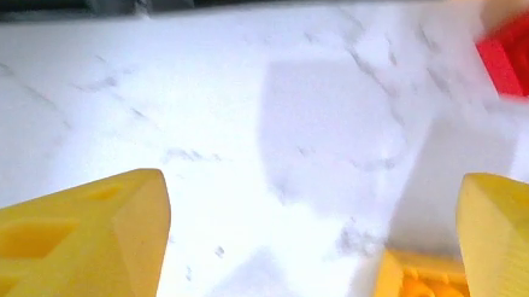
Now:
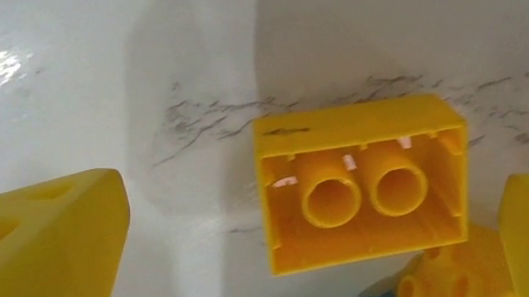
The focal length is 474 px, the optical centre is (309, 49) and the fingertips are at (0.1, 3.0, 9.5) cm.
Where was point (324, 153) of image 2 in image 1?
[425, 278]
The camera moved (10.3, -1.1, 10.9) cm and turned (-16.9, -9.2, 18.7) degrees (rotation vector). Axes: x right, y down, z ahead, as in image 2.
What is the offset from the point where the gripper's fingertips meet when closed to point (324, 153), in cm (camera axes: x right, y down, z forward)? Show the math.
Match in image 1: (425, 278)
Lens distortion: small
With the camera's turn undone = (425, 278) rotated by (16.9, 9.2, -18.7) degrees = (541, 75)
Parallax in x = 541 - 324 = 217 px
Pixels from centre = 541 - 309 = 232 px
Depth = (focal length * move right - pixels from centre * move ahead) / parallax = (474 * 10.3 - 232 * 10.9) / 217 = (4882.2 - 2528.8) / 217 = 2353.4 / 217 = 10.8 cm
Right of the camera = (x - centre x) * depth / focal length = (324 - 309) * 10.8 / 474 = 0.3 cm
Down from the camera = (y - centre y) * depth / focal length = (153 - 49) * 10.8 / 474 = 2.4 cm
From the fingertips = (right, down, depth) - fingertips = (0.3, 2.4, 10.8) - (0.1, 3.0, 9.5) = (0.2, -0.6, 1.3) cm
Between the fingers? maybe
